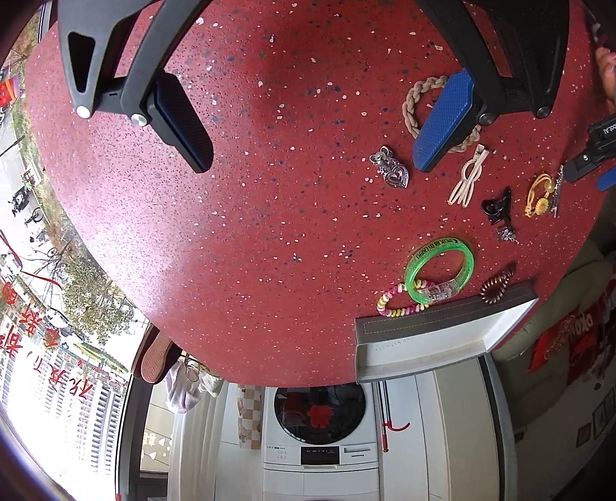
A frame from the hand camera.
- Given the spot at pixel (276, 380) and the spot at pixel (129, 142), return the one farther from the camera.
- The spot at pixel (276, 380).
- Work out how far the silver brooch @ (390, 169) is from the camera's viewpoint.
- 0.15 m.
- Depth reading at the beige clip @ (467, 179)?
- 0.15 m.
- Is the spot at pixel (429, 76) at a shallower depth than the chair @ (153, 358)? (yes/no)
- Yes.
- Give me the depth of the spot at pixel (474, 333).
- 0.35 m.
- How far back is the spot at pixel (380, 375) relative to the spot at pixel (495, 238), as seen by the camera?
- 0.19 m.
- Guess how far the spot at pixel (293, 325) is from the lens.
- 0.29 m.
